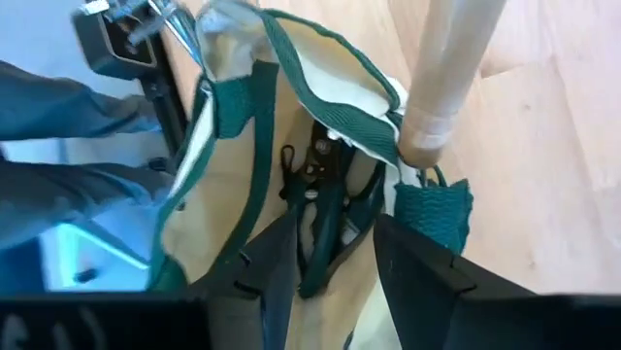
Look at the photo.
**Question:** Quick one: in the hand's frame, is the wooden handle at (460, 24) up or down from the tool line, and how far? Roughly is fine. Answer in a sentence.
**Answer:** In the gripper's frame, the wooden handle sits relative to its pointing line, up or down, at 6cm up.

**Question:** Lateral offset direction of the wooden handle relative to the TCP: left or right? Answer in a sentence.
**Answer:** Compared with the jaws, the wooden handle is off to the right.

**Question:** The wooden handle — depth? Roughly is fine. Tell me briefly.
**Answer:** The wooden handle is at a depth of 7cm.

